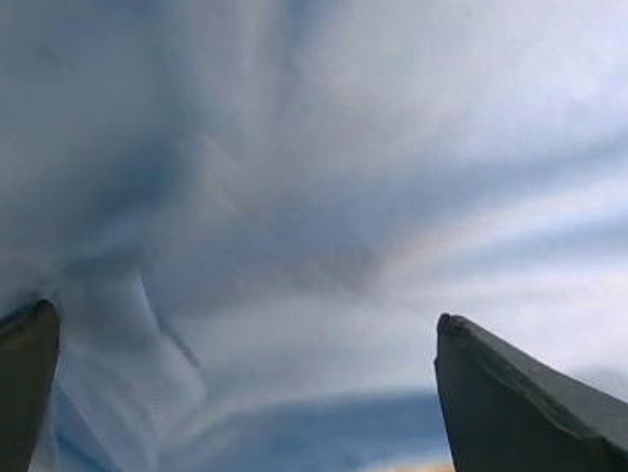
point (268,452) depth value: 0.22 m
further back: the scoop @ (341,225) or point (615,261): Not in view
